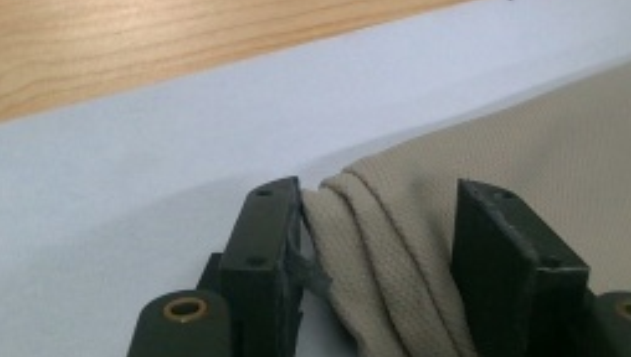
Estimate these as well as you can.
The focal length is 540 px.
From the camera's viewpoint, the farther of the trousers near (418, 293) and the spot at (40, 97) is the spot at (40, 97).
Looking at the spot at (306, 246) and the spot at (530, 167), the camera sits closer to the spot at (306, 246).
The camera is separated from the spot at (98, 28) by 0.158 metres.
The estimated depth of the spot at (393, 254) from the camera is 0.097 metres.
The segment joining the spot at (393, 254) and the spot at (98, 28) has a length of 0.113 metres.
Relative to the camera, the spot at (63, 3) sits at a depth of 0.159 metres.
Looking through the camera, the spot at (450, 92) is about 0.145 metres away.
